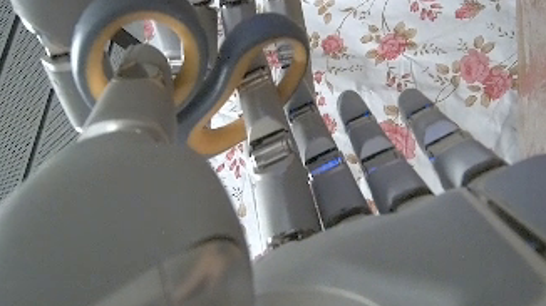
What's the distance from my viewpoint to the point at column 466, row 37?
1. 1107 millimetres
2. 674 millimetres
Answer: 2
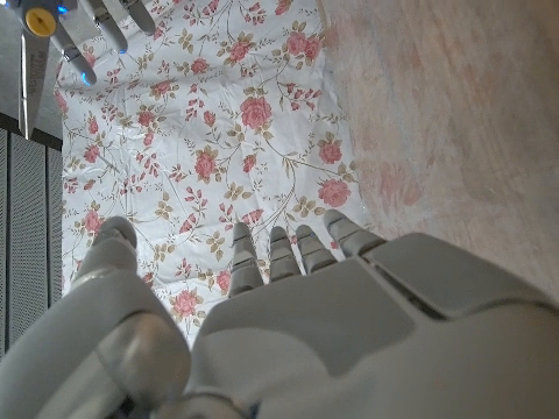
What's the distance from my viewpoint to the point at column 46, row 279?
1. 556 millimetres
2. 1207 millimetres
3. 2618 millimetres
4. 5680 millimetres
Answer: 2
